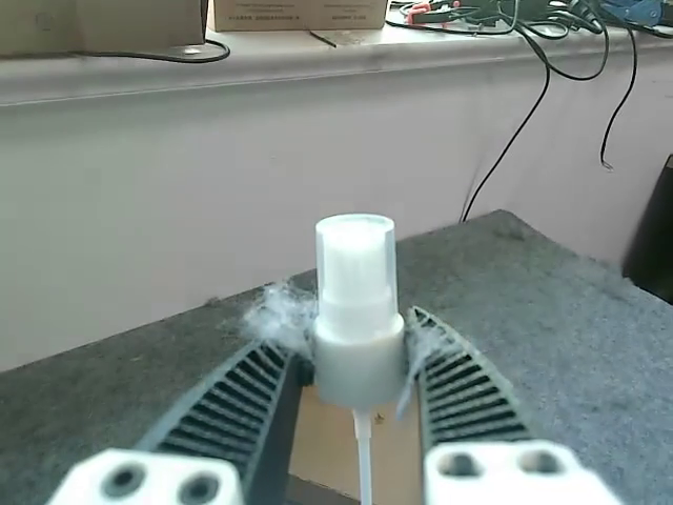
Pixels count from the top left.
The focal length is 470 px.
Pixel <213, 242> or pixel <18, 428>: which one is nearer the camera?
Answer:
Pixel <18, 428> is closer.
What distance separates pixel <423, 79> from the camera, in cm? Round it.
Answer:
I'd say 53 cm.
how far pixel <28, 441> from pixel <272, 196>
In cm, please. Round it.
Answer:
Just about 30 cm.
